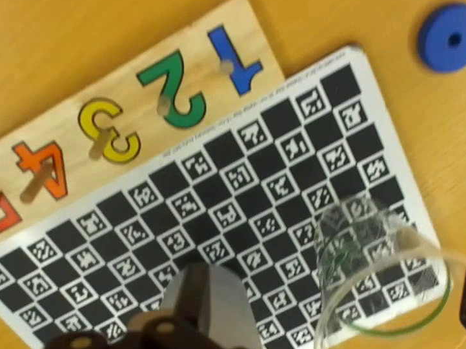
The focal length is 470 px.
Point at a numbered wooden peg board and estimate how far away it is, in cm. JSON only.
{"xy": [173, 76], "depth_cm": 27.0}
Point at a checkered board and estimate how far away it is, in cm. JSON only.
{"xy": [222, 202], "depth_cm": 31.3}
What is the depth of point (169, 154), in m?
0.295
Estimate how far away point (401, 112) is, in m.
0.305
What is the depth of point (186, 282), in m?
0.138
